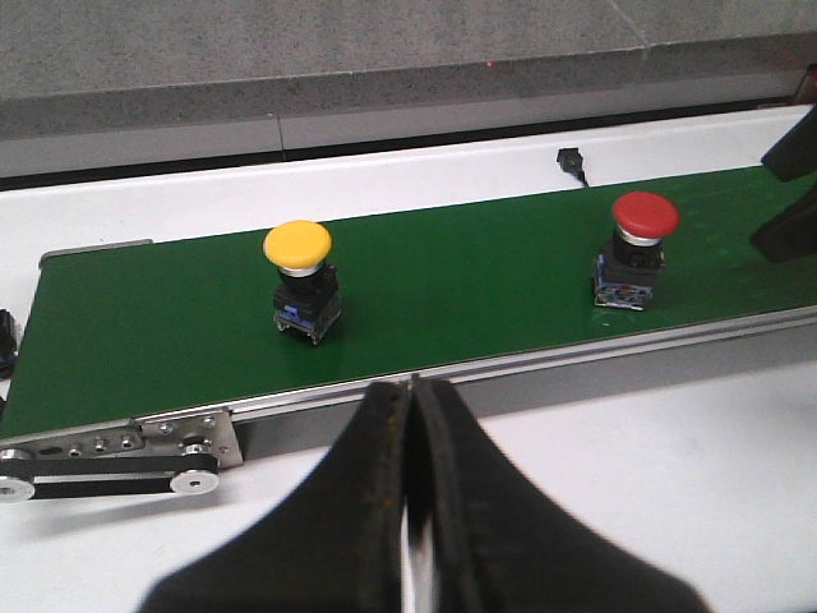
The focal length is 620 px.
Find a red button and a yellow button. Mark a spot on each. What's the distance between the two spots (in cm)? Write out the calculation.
Red button: pixel (645, 213), depth ≈ 37.7 cm
Yellow button: pixel (299, 243), depth ≈ 34.7 cm
Gap across the image ≈ 20.4 cm
Depth gap = 37.7 - 34.7 = 3.0 cm
Distance = sqrt(gap across the image^2 + depth gap^2) = sqrt(20.4^2 + 3.0^2) = 20.6 cm
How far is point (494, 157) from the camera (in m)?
0.654
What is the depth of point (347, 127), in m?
0.634
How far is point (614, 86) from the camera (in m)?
0.652
